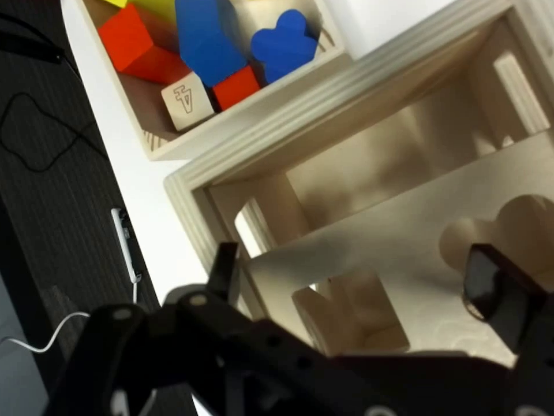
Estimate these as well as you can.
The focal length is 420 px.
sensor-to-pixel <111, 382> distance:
0.084 metres.
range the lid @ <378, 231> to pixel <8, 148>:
1.480 metres.
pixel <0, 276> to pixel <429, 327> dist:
1.457 metres.
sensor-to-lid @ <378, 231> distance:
0.157 metres.
